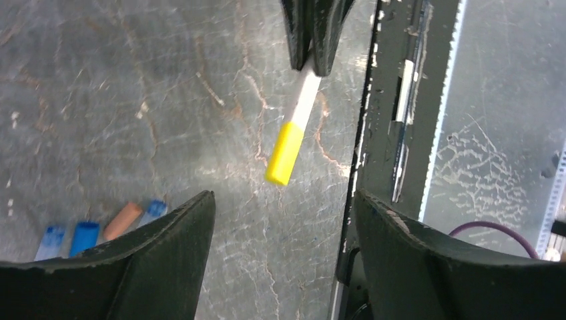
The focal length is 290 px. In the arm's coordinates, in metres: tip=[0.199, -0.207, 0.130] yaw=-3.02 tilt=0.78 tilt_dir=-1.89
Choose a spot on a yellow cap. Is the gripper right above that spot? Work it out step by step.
Yellow cap: pixel (284, 153)
Going straight down, the gripper lands at: (232, 157)
Offset right in the picture ≈ -0.002 m
Offset up in the picture ≈ 0.023 m
Picture right, in the arm's axes = (cos(yaw), sin(yaw)) = (cos(-3.02), sin(-3.02)) = (-0.993, -0.121)
Picture up, in the arm's axes = (-sin(yaw), cos(yaw)) = (0.121, -0.993)
Move = offset right × picture right + offset up × picture up = -0.002 × (-0.993, -0.121) + 0.023 × (0.121, -0.993) = (0.005, -0.023) m
Target = tip + move = (0.199, -0.207) + (0.005, -0.023) = (0.204, -0.230) m
Distance to move = √(0.005² + (-0.023)²) = 0.024 m
Lined up (within 0.02 m)? 0.024 ≥ 0.02, so no
